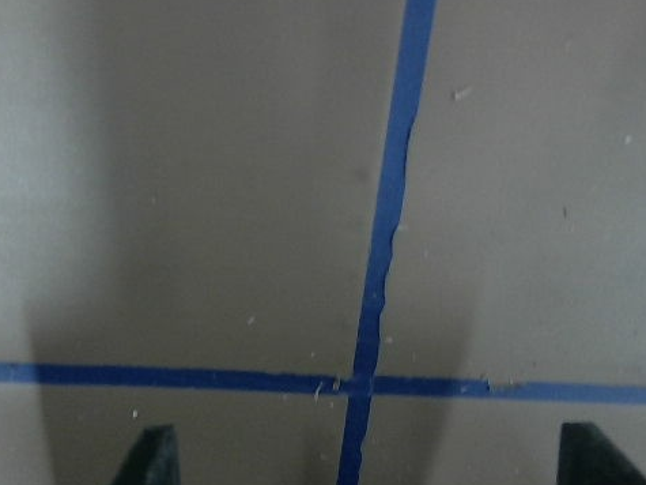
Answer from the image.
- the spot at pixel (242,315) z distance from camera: 28cm
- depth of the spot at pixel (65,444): 30cm
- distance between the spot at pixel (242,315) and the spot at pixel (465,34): 14cm
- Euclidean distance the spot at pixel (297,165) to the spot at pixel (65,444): 18cm
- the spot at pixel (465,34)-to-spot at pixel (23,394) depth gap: 6cm
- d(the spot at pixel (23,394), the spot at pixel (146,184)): 12cm
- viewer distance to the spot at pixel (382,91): 24cm
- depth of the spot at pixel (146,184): 25cm
